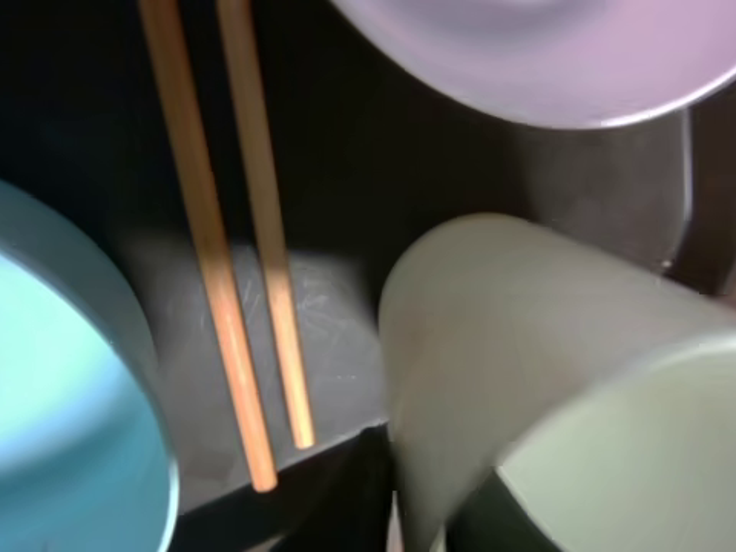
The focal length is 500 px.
Prompt: Distance of the spot at [316, 408] from camera < 300 millimeters?
(A) No
(B) Yes
Response: B

Prompt: The spot at [71, 396] vs the spot at [515, 68], which is nearer the lens?
(A) the spot at [515, 68]
(B) the spot at [71, 396]
Response: A

Prompt: I'd like the distance from the camera to the spot at [270, 324].
(A) 140 millimeters
(B) 74 millimeters
Response: A

Prompt: Can you tell how far the spot at [638, 230] is from the camera?
(A) 94 millimeters
(B) 35 millimeters
(C) 57 millimeters
(D) 154 millimeters
Response: D

Prompt: How far does the spot at [71, 396] sit from the spot at [638, 230]?
(A) 261 millimeters
(B) 172 millimeters
(C) 397 millimeters
Response: B

Prompt: Give the 3D distance separating the spot at [138, 212] and the spot at [316, 408].
(A) 76 millimeters
(B) 153 millimeters
Response: A

Prompt: How far is the spot at [138, 212] from where the picture was taken?
(A) 173 millimeters
(B) 122 millimeters
Response: B

